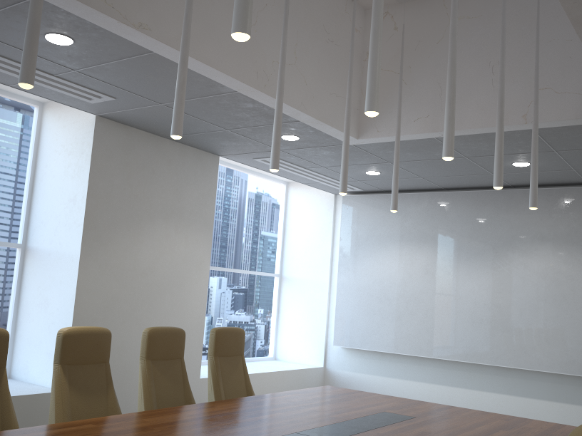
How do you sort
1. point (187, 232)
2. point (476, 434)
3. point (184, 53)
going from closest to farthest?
point (184, 53) < point (476, 434) < point (187, 232)

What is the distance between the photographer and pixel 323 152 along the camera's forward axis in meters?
7.78

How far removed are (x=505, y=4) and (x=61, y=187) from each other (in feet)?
15.9

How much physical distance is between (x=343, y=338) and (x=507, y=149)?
442cm

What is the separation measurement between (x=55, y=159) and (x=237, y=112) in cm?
228

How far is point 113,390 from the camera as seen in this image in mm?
4604

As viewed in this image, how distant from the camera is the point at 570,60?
5.78 meters

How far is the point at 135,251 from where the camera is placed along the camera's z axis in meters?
7.22

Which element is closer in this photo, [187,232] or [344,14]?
[344,14]

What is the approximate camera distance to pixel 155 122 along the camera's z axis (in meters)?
6.94

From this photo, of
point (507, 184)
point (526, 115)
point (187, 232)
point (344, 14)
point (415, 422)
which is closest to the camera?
point (415, 422)

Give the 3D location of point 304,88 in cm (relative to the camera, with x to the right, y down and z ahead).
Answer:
(13, -125, 612)

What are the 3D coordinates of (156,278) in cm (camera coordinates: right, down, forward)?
(-159, 72, 747)

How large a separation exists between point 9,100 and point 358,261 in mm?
5599

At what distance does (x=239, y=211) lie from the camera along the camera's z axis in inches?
407

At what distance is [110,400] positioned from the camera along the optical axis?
4.57m

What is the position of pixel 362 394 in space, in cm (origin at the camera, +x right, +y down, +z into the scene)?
(65, 159, 570)

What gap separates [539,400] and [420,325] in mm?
1887

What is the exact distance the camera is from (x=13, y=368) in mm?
6994

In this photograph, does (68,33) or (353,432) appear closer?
(353,432)

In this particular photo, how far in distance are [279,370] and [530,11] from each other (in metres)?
6.01

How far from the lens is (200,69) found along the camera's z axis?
5115 millimetres

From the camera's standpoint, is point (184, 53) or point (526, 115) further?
point (526, 115)
